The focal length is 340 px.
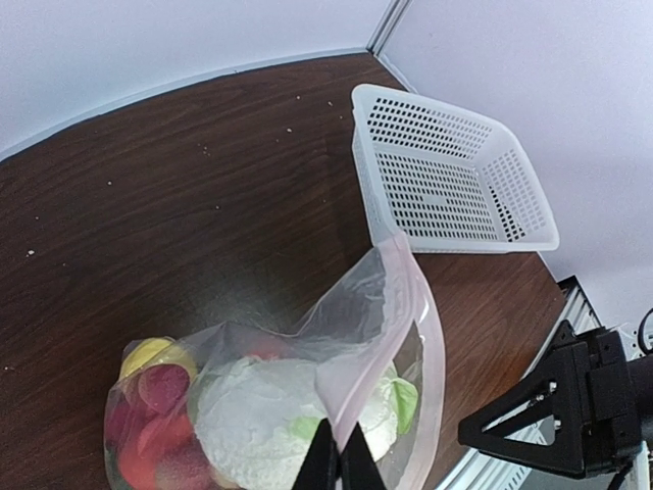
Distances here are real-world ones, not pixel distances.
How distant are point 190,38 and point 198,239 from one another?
1.084 ft

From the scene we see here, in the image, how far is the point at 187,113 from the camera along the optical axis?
46.1 cm

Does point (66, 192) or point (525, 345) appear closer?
point (66, 192)

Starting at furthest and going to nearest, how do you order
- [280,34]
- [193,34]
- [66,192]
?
[280,34]
[193,34]
[66,192]

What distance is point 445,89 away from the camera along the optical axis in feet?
2.20

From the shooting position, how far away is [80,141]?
1.250ft

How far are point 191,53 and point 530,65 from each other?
1.977 ft

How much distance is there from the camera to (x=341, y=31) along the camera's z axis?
625 mm

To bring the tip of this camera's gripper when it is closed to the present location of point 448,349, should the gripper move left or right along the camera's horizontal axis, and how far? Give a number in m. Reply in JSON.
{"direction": "right", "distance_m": 0.157}

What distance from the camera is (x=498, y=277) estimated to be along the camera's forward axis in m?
0.54

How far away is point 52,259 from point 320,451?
41.4 cm

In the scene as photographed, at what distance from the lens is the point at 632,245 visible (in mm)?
497

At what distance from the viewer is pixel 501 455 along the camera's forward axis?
15.2 centimetres

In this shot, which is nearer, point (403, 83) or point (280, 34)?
point (280, 34)

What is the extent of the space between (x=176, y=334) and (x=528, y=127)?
689 millimetres

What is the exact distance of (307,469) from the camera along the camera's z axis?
0.217 ft

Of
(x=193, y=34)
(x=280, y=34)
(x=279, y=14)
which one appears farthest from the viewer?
(x=280, y=34)

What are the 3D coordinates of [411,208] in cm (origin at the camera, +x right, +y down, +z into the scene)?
(11.9, -7.3, 52.5)

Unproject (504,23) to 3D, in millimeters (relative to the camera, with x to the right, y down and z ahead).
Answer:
(321, -438, 495)

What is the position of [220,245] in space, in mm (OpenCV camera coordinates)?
(-139, -12, 400)

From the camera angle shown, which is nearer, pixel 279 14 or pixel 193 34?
pixel 193 34

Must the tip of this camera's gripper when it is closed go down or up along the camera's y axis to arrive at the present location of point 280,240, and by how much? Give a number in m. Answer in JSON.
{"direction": "up", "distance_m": 0.072}

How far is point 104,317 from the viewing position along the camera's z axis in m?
0.32

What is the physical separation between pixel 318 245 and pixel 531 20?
0.56 m

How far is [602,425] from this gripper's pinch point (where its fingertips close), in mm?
137

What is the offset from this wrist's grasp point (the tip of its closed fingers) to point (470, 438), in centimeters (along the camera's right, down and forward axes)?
(7.9, 5.5, 7.9)

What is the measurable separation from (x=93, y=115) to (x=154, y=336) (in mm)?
354
